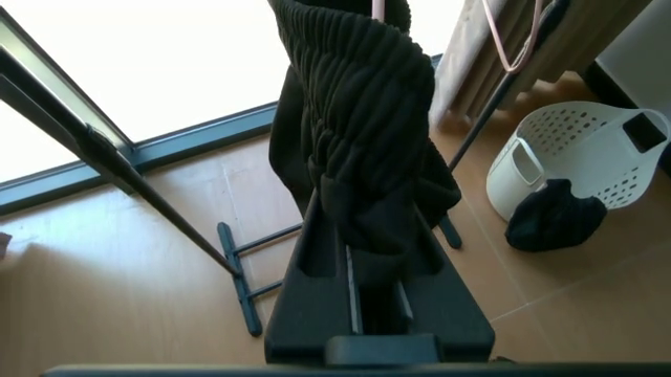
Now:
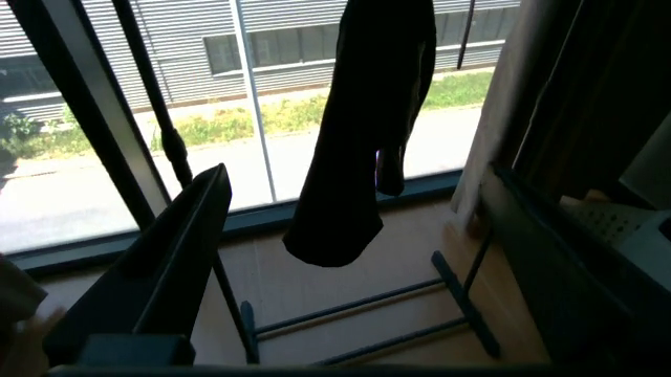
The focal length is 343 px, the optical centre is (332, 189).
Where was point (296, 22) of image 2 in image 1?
out of view
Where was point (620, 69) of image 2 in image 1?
out of view
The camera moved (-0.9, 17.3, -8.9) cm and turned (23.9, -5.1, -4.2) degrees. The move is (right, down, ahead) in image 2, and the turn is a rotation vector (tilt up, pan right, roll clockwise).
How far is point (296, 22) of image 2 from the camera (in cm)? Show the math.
Same point in image 1: out of view, so can't triangulate
Depth by eye ≈ 99.4 cm
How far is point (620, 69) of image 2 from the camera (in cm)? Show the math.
Same point in image 1: out of view, so can't triangulate
Depth by eye ≈ 89.4 cm
